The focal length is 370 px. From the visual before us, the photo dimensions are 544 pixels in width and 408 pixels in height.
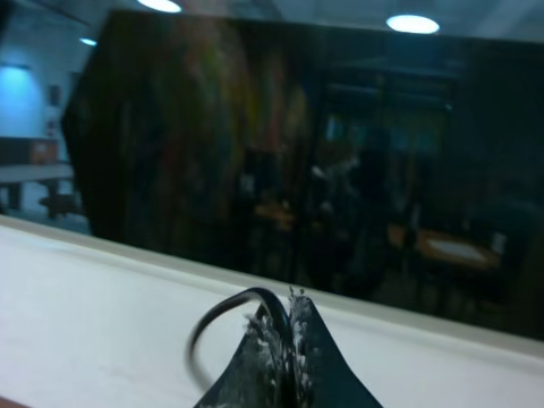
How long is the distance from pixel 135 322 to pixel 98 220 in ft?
0.718

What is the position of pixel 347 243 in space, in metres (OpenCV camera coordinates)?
(0.131, 0.068, 0.637)

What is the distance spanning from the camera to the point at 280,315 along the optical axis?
0.277ft

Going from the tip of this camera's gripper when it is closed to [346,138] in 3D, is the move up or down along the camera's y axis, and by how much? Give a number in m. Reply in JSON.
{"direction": "up", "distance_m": 0.145}

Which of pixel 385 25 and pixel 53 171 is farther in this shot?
pixel 53 171

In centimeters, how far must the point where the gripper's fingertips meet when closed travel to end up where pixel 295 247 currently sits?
56.6

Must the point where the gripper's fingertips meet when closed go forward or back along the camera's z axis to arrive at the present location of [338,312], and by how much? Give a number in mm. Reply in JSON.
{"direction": "forward", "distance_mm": 500}

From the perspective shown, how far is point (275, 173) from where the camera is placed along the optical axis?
0.656m

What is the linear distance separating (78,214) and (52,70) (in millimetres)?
296

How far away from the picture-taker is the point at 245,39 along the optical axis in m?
0.648

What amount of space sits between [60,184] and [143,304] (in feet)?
1.018

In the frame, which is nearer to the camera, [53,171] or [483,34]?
[483,34]

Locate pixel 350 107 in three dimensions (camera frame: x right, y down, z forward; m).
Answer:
(0.133, -0.163, 0.617)

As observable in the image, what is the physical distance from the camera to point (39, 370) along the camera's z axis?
0.746m

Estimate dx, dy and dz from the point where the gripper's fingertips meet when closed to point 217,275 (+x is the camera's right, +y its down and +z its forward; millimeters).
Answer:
(-99, 94, 566)

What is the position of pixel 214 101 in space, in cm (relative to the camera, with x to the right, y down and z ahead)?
(-10.4, -18.7, 67.0)

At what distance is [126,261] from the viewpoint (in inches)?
27.28

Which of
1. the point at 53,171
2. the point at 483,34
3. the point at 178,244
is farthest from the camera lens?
the point at 53,171

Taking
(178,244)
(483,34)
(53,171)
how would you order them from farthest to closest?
(53,171) > (178,244) > (483,34)

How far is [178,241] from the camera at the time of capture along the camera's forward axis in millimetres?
708

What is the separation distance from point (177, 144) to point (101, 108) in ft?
0.584

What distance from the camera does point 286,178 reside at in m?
0.652

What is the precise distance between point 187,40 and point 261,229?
0.372m

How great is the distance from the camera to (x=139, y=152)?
28.06 inches

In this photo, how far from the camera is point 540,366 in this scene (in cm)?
52.4

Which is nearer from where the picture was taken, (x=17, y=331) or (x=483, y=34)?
(x=483, y=34)

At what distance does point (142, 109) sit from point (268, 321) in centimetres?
70.1
